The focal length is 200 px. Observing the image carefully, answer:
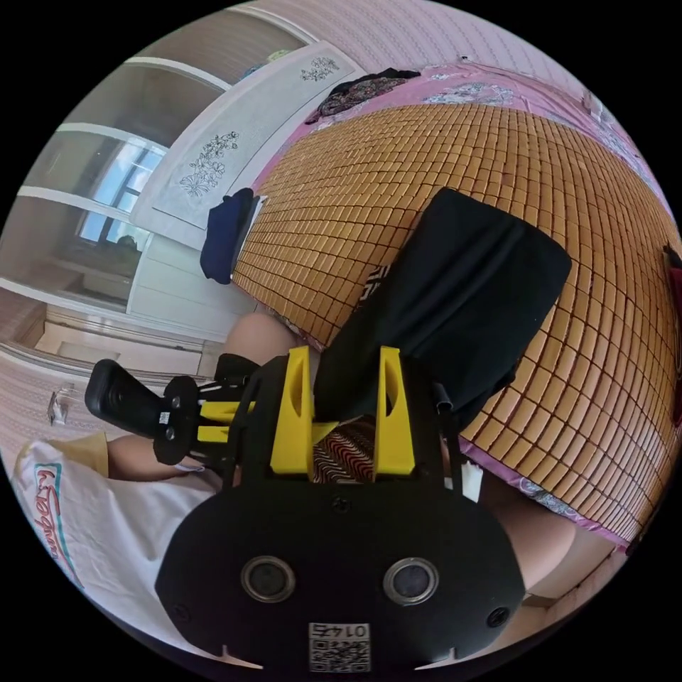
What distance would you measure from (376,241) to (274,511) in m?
0.359

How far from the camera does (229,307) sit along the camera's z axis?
1277 mm

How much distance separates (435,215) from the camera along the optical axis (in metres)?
0.192

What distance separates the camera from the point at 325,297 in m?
0.350

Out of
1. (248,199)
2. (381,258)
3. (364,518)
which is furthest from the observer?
(248,199)

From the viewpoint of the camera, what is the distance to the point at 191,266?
927 mm

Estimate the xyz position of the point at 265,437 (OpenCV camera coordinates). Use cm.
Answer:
(-2.9, 3.3, 6.7)

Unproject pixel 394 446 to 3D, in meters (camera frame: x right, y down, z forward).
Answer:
(0.018, 0.035, 0.064)

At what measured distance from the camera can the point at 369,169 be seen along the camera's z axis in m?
0.354

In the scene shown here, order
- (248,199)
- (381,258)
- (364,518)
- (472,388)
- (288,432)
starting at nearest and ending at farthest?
1. (364,518)
2. (288,432)
3. (472,388)
4. (381,258)
5. (248,199)

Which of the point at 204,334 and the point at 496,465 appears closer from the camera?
the point at 496,465

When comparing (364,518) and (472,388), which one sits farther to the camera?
(472,388)

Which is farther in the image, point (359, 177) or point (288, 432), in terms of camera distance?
point (359, 177)

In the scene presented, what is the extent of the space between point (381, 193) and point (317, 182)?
0.871ft

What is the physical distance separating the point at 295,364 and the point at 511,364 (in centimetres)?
19.7

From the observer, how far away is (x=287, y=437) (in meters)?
0.067

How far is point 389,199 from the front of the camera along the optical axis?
0.307 metres

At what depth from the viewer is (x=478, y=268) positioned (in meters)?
0.169

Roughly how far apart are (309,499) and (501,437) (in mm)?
238

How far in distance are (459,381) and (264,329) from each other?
0.371 meters

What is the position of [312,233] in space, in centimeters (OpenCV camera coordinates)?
(-6.8, -26.1, 40.7)

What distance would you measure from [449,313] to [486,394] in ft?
0.298

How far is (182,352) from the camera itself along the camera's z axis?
1.857 metres
